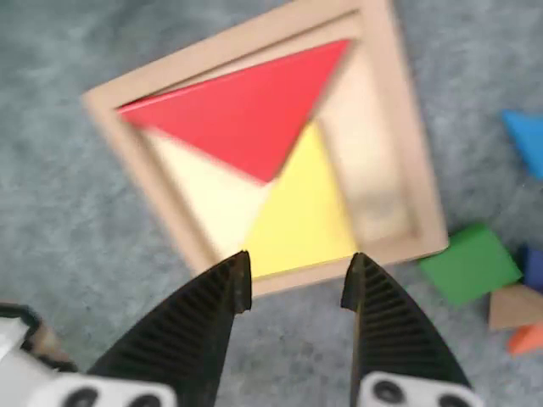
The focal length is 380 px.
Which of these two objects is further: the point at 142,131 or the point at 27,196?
the point at 27,196

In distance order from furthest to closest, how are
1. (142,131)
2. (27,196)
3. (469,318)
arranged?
1. (469,318)
2. (27,196)
3. (142,131)

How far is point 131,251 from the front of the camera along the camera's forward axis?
0.674 ft

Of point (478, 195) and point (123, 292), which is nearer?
point (478, 195)

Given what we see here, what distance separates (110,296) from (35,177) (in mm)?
78

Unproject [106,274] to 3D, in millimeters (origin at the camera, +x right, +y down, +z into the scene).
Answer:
(-97, 39, 214)

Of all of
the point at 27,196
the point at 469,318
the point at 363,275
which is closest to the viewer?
the point at 363,275

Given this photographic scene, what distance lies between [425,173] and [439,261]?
1.91 inches

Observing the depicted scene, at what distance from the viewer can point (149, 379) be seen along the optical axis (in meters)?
0.078

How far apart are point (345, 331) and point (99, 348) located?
0.509 feet

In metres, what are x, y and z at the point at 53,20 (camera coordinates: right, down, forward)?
(-0.090, -0.072, 0.151)

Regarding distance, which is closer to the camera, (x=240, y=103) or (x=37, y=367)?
(x=240, y=103)

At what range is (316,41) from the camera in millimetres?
148

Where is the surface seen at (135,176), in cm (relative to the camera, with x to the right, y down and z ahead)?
(-6.5, -1.2, 17.2)

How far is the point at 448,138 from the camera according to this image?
0.539 feet

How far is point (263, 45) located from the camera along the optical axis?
14.4cm

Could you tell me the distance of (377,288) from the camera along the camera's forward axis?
0.108 metres

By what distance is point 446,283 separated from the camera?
0.625 feet

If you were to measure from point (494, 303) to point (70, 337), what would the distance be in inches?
9.72

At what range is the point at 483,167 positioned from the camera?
169mm

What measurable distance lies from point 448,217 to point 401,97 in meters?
0.067

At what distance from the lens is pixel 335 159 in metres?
0.170

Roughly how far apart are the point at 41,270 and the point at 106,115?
0.367 ft
